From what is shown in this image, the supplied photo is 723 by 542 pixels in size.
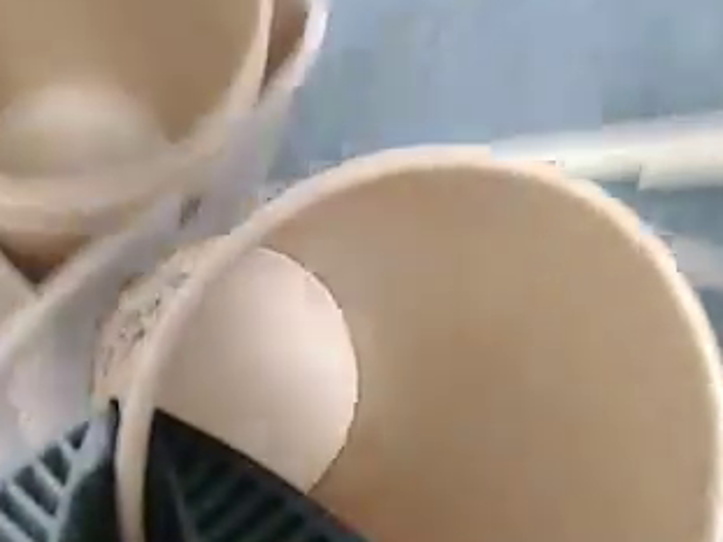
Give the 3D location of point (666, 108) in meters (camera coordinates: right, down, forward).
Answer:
(0.105, -0.056, 0.386)

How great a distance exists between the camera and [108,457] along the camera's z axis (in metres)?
0.12

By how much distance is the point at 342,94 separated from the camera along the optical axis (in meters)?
0.37

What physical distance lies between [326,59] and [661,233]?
127 millimetres

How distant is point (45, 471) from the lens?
0.12m

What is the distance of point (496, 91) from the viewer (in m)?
0.38

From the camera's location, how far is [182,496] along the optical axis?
0.378ft

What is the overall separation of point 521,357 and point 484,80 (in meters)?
0.21

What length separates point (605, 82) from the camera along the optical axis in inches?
15.16

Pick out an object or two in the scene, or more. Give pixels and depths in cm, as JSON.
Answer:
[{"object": "brown paper cup", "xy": [510, 426], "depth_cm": 18.6}]

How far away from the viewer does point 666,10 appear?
1.310ft

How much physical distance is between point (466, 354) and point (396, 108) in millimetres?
190

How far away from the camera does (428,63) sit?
37.7cm

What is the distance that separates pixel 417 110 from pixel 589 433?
215 millimetres

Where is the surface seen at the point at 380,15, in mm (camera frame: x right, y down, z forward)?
(6, -90, 380)
